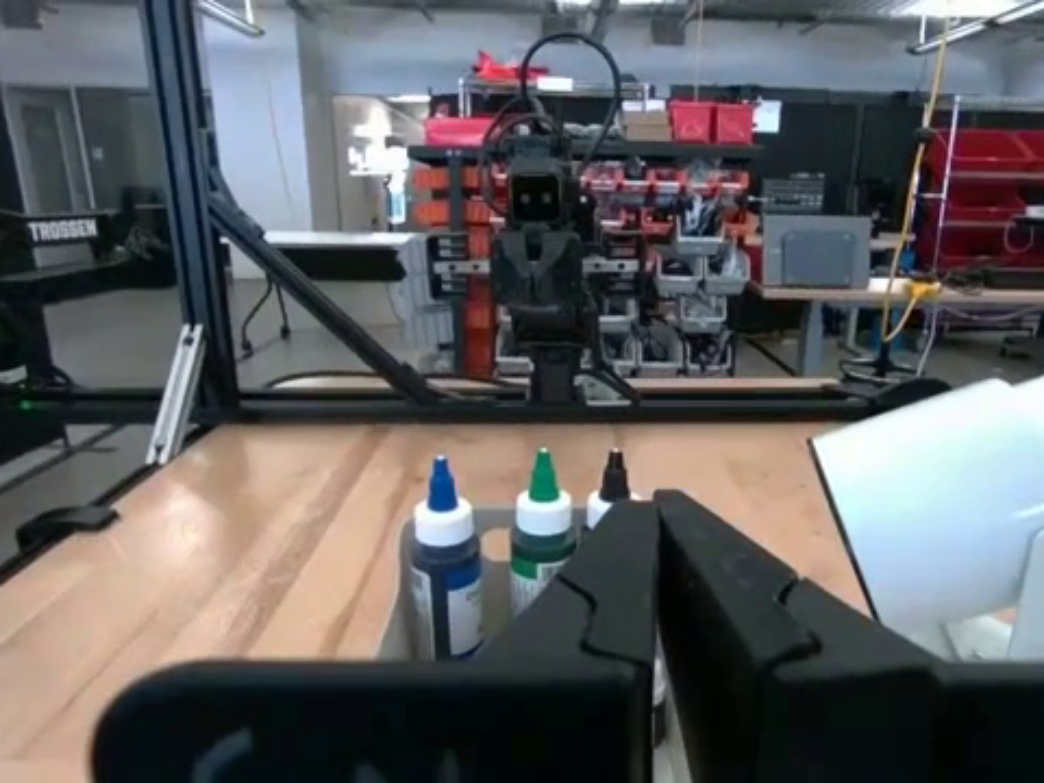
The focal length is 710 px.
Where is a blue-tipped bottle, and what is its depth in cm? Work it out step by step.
Position in the image: (446, 566)
Edge pixels: (412, 556), (479, 556)
Size in pixels = 479 - 412 = 67 px
Actual size ≈ 3.0 cm
Distance from the camera = focal length × actual size / size in pixels = 710 × 3.0 / 67 = 31.8 cm
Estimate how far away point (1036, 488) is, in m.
0.29
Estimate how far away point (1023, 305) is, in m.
2.34
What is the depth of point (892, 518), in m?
0.32
